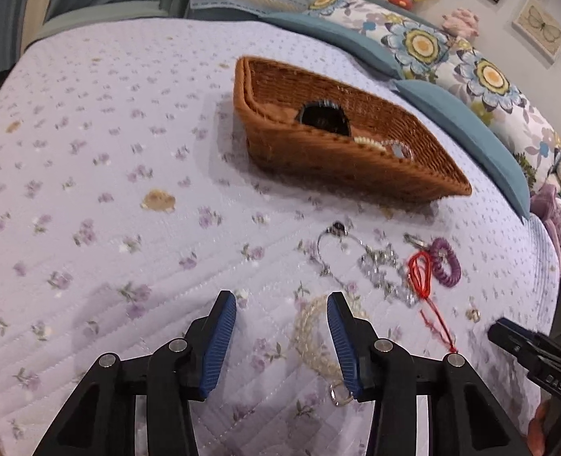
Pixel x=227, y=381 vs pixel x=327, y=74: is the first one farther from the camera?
No
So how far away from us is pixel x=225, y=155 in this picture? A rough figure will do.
200 millimeters
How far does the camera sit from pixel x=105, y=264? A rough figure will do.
108 millimeters
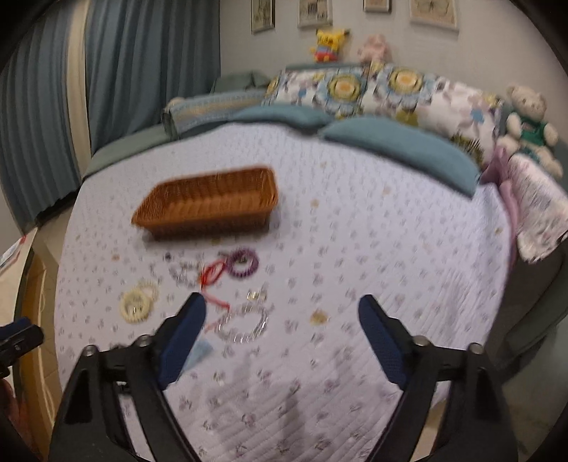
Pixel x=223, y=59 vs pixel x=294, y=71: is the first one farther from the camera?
Yes
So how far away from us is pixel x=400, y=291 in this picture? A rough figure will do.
271 millimeters
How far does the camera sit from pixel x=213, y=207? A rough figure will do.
458 millimeters
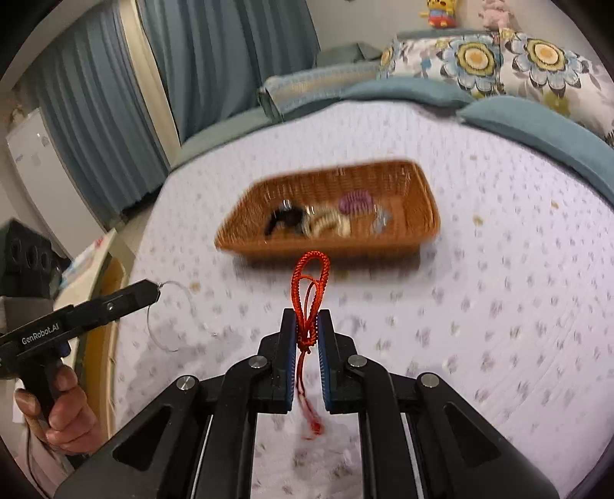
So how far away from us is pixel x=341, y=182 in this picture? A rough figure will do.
375 millimeters
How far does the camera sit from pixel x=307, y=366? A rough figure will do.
209 millimeters
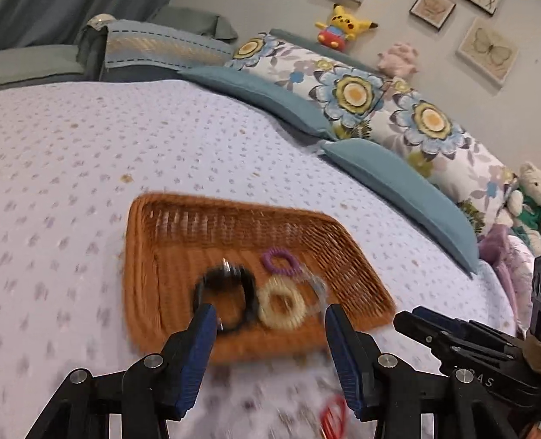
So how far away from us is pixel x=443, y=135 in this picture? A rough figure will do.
815 millimeters
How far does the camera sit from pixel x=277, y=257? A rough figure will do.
344 millimeters
